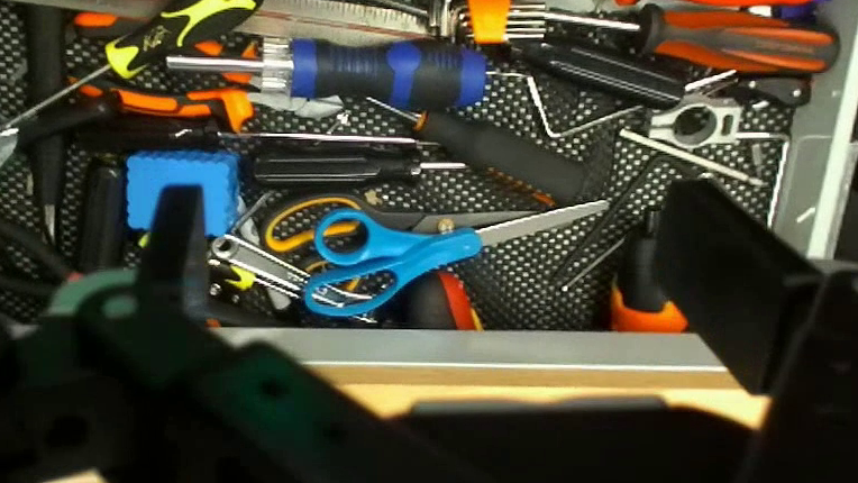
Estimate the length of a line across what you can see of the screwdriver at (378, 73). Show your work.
Real size ≈ 18.4 cm
Edges: (184, 70), (485, 76)
Size in pixels = √((485 - 184)² + (76 - 70)²) = 301 px
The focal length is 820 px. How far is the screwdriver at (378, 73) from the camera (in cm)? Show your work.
Depth = focal length × real size / size in pixels = 820 × 18.4 / 301 = 50.1 cm
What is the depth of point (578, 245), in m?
0.562
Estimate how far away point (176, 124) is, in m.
0.520
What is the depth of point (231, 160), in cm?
50.8
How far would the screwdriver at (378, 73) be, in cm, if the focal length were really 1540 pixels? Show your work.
Depth = focal length × real size / size in pixels = 1540 × 18.4 / 301 = 94.1 cm
